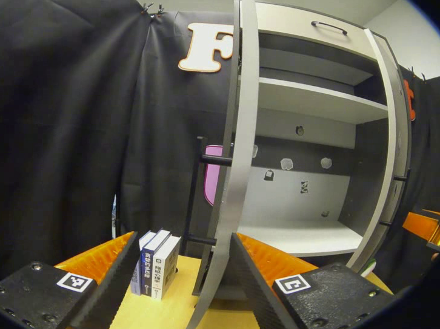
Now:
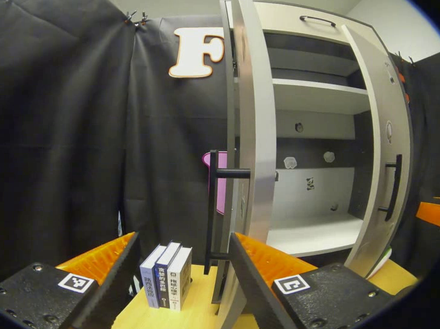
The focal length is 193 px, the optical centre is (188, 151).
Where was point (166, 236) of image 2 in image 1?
[158, 224]
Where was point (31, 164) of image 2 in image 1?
[36, 142]
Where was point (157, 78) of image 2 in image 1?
[166, 70]
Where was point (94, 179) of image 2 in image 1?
[95, 162]
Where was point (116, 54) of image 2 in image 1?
[129, 43]
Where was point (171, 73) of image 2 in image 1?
[181, 66]
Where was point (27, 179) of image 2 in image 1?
[30, 157]
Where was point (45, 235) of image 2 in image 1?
[40, 212]
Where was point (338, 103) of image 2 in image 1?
[341, 111]
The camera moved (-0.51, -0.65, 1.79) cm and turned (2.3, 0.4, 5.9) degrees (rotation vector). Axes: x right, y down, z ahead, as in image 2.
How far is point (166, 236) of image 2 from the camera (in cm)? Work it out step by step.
In image 1: (158, 224)
Lens distortion: too large to triangulate
Estimated depth ≈ 83.4 cm
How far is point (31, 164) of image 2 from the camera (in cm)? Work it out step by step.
In image 1: (36, 142)
Lens distortion: too large to triangulate
Estimated depth ≈ 36.9 cm
